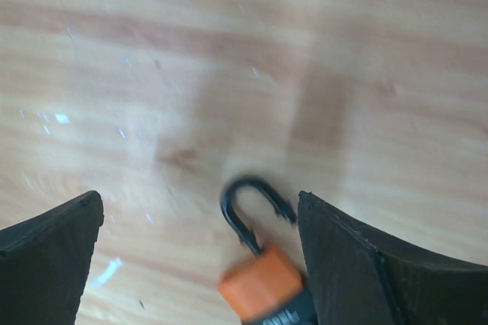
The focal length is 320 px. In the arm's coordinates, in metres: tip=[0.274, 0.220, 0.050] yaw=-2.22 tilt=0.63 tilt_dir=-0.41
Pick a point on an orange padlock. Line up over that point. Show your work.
Orange padlock: at (263, 291)
Spot straight below the gripper: (209, 176)
Error right in the image ≈ 0.032 m
Error up in the image ≈ -0.059 m
Image right, in the arm's axes = (cos(yaw), sin(yaw)) = (cos(-2.22), sin(-2.22)) = (-0.605, -0.797)
Image up, in the arm's axes = (-sin(yaw), cos(yaw)) = (0.797, -0.605)
Move = error right * image right + error up * image up = 0.032 * (-0.605, -0.797) + (-0.059) * (0.797, -0.605) = (-0.066, 0.010) m
Goal = tip + move = (0.274, 0.220) + (-0.066, 0.010) = (0.208, 0.230) m
Distance to move = sqrt((-0.066)^2 + 0.010^2) = 0.067 m
Lined up already (within 0.02 m)? 0.067 >= 0.02, so no
